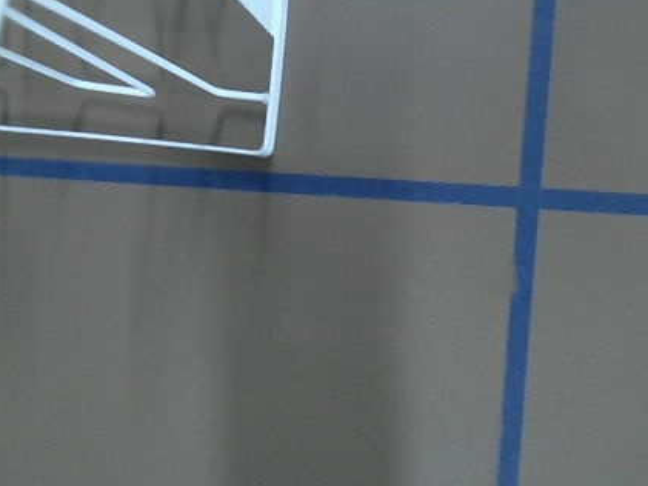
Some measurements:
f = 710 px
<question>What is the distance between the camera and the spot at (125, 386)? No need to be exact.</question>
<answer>roughly 14 inches</answer>
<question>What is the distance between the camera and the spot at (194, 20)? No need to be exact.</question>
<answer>roughly 14 inches</answer>
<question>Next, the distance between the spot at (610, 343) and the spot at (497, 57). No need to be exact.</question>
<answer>roughly 6 inches</answer>
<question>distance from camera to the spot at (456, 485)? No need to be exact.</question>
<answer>roughly 13 inches</answer>
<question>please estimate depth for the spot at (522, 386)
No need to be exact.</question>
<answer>roughly 13 inches</answer>
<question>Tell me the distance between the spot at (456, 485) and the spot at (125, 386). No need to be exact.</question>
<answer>roughly 7 inches</answer>
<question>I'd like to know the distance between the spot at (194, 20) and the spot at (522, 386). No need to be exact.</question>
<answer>roughly 9 inches</answer>
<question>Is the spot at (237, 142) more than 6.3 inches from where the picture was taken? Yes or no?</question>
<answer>yes</answer>
